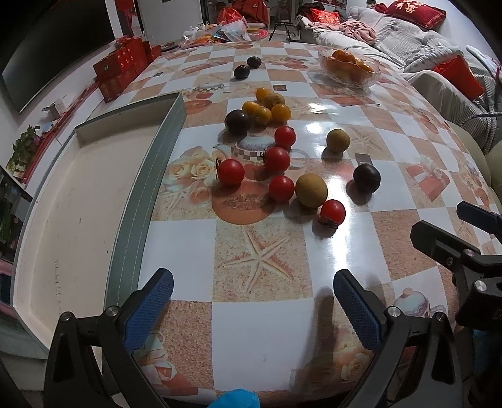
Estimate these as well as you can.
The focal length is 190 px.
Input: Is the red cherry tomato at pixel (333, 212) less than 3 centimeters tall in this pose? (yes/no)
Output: yes
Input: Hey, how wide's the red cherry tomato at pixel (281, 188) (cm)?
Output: ~2.0 centimeters
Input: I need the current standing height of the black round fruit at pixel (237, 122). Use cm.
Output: ~2.7 centimeters
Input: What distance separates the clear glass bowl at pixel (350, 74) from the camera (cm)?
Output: ~23.6 centimeters
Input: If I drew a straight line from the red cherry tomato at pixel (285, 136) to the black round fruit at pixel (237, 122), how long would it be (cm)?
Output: ~5.1 centimeters
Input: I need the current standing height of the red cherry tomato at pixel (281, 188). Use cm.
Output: ~1.8 centimeters
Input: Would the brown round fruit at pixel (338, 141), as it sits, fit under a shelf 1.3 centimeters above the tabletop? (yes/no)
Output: no
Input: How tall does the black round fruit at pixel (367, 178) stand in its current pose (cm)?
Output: ~2.3 centimeters
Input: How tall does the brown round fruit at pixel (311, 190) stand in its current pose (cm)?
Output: ~2.3 centimeters
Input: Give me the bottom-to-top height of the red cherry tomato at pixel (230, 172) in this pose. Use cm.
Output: ~2.0 centimeters
